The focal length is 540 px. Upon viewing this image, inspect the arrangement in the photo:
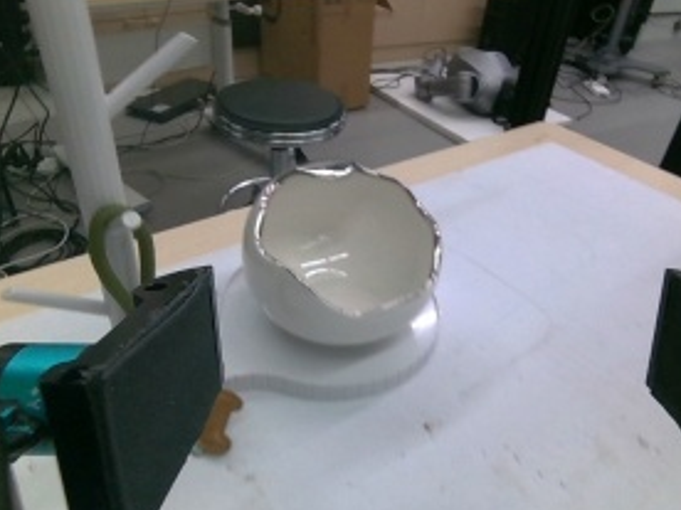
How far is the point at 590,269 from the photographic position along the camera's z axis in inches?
19.51

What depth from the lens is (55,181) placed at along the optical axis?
1.83 meters

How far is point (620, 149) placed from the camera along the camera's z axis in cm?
249.0

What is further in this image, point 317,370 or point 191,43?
point 317,370

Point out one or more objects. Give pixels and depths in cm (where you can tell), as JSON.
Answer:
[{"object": "white branch stand", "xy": [80, 121], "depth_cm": 23.2}, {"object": "green cord", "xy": [99, 257]}, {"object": "white egg-shaped bowl", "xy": [341, 262], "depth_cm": 40.8}]

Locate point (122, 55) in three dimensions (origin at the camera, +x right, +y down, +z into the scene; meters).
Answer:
(-0.833, -0.767, 2.142)

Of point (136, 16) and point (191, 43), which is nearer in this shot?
point (191, 43)

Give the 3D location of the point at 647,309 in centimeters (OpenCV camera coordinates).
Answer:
(27.3, 4.8, 45.2)

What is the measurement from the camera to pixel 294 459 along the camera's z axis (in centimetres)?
32.1

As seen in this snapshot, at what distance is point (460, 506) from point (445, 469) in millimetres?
24

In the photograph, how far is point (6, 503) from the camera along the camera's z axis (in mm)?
50

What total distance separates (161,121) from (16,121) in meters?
0.51

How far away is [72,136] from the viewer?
235mm

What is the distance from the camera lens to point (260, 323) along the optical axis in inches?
15.49

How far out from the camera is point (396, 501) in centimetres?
30.0

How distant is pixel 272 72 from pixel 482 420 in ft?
8.03

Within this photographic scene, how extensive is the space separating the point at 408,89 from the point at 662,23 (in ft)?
10.31

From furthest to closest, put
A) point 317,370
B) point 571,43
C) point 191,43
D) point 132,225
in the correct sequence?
point 571,43 > point 317,370 > point 191,43 > point 132,225
